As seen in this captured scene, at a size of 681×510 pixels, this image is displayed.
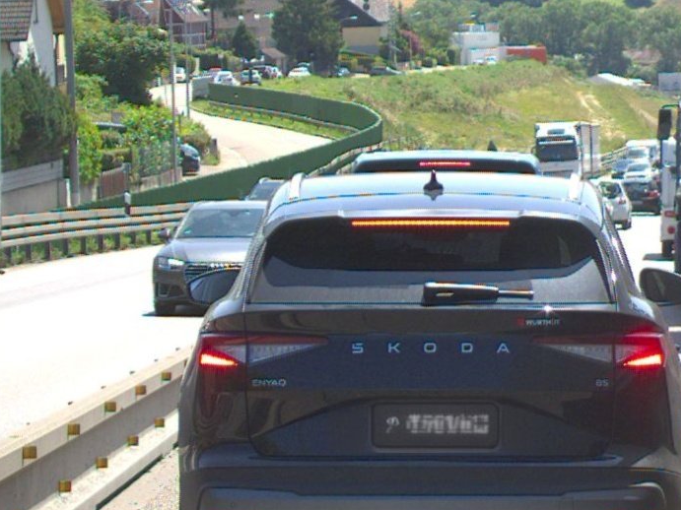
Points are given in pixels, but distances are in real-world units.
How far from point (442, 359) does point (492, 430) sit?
0.98 feet

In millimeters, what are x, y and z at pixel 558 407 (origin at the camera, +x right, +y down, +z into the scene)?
(716, 499, 11097)

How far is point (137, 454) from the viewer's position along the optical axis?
17.0m

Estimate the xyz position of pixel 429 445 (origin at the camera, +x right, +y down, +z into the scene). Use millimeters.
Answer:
(291, 624, 11143)

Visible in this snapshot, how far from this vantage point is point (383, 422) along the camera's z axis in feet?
36.6

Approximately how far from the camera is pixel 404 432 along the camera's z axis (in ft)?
36.5

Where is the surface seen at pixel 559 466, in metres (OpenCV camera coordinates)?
(0.72, 0.69, 11.14)

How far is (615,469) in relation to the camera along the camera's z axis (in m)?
11.1

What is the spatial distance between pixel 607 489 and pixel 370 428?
0.85 metres

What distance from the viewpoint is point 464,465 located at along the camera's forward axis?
11104 millimetres

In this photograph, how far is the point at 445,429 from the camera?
11227 mm

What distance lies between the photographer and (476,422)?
11130 mm

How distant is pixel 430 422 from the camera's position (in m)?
11.1

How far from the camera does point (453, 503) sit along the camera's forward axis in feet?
36.4
